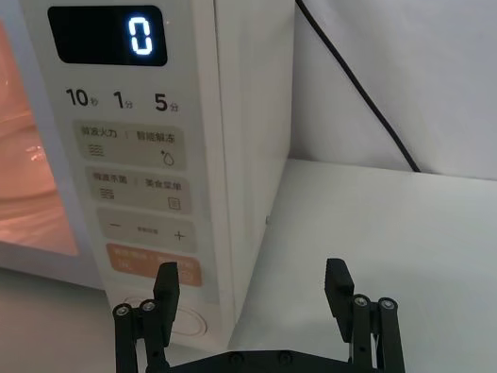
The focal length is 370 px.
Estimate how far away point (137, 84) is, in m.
0.162
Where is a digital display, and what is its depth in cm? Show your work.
Location: (93, 35)
Edges: (107, 6), (107, 63)
Apparent size = 63 − 6 = 57 px
Actual size ≈ 2.4 cm
Distance from the camera = focal length × actual size ÷ apparent size = 370 × 2.4 ÷ 57 = 15.6 cm
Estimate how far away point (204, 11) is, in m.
0.145
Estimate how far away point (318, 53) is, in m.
0.415
